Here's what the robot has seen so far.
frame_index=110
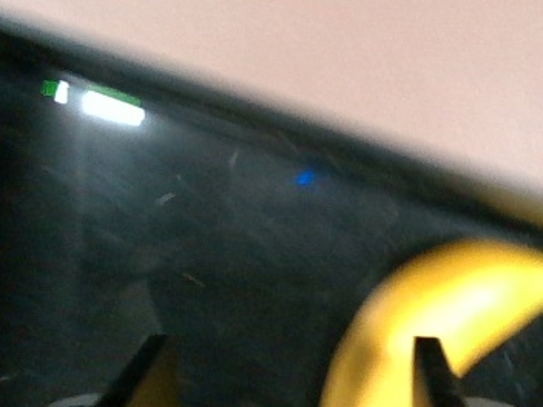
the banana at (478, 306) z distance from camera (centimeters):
21
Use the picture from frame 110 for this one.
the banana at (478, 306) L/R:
right
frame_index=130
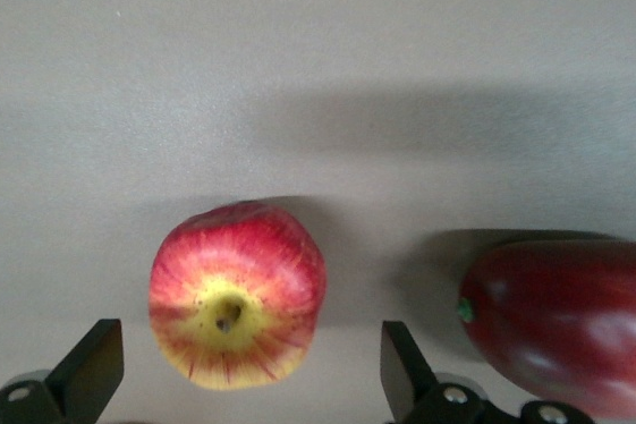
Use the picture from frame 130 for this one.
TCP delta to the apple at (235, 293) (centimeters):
left: 1 / up: 2 / back: 1
